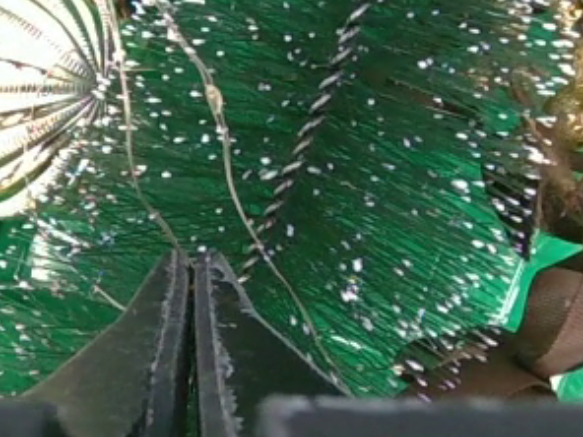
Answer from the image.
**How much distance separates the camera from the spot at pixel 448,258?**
Looks like 17.7 cm.

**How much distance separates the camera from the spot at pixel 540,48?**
Looks like 16.8 cm.

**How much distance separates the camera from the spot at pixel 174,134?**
Looks like 17.2 cm.

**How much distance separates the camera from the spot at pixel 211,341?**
Looks like 9.7 cm.

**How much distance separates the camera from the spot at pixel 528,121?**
Looks like 17.1 cm.

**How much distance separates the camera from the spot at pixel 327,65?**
Looks like 17.2 cm.

